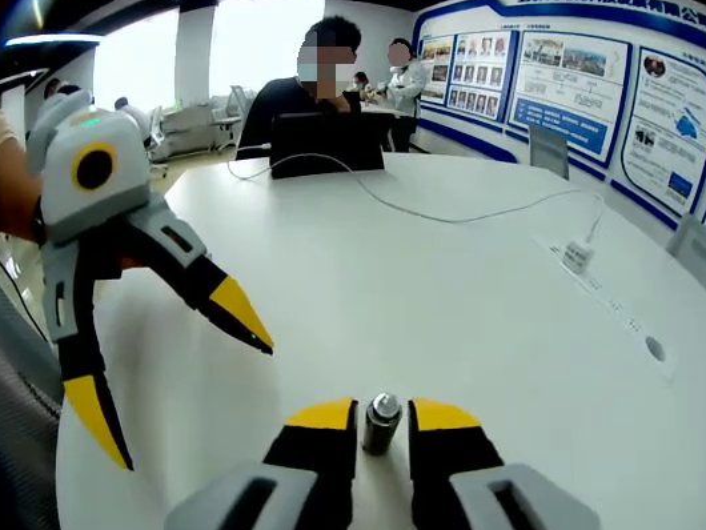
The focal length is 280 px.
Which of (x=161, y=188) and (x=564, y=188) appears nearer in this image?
(x=564, y=188)

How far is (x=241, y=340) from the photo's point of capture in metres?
0.145

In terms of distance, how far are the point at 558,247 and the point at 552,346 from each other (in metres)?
0.224

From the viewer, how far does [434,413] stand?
8.7 cm

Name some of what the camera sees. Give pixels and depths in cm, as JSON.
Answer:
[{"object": "laptop", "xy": [313, 139], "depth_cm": 46.7}, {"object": "pin", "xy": [381, 422], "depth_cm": 10.3}]

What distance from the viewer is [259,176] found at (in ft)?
1.642

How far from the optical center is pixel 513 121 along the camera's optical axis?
6.841 feet

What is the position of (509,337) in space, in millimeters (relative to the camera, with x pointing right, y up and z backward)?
(131, -62, -206)

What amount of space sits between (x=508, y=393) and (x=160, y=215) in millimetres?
264

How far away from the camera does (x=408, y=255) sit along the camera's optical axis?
0.989 ft

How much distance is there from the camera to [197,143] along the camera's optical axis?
3.605 meters

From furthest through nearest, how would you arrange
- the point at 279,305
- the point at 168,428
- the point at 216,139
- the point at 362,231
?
the point at 216,139, the point at 362,231, the point at 279,305, the point at 168,428

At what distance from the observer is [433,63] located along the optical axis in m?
3.050

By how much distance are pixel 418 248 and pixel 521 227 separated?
20.8cm

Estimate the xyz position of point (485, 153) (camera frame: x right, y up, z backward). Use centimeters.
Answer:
(138.4, 120.2, -258.6)

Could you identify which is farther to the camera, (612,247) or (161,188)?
(161,188)

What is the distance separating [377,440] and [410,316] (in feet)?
0.405

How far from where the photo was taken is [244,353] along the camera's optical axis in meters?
0.188
